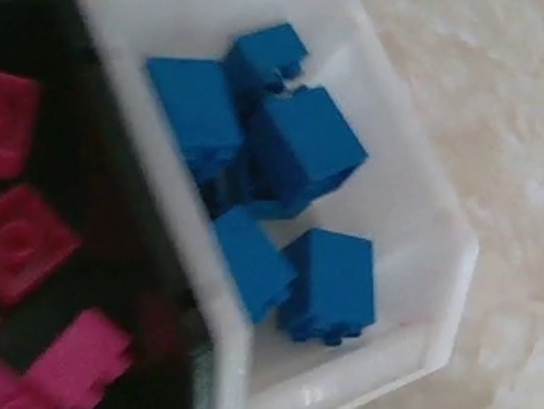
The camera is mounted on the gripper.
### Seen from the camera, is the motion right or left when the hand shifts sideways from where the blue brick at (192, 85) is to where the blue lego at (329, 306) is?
right

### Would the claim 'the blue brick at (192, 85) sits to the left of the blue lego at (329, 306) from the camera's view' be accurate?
yes

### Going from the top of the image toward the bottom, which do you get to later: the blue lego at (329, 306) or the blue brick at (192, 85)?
the blue lego

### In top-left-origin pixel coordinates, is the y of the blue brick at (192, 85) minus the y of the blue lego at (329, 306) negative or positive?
negative

